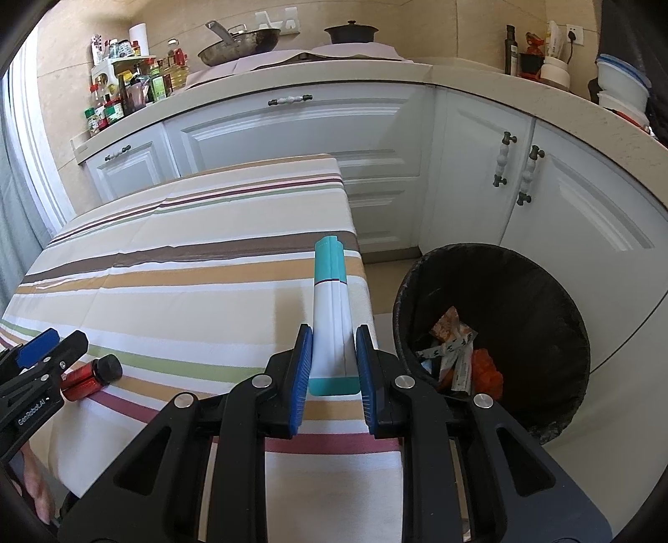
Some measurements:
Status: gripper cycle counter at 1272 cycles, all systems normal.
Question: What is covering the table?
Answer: A striped tablecloth

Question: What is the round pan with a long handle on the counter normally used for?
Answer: It is normally used for cooking food, such as frying or stir-frying.

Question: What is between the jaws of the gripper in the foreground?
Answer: A white object with teal ends

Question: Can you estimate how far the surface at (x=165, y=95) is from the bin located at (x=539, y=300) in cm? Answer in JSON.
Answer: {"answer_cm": 125.0}

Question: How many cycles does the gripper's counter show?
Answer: The gripper's counter shows 1272 cycles.

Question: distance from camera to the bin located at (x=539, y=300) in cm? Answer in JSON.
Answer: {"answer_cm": 28.8}

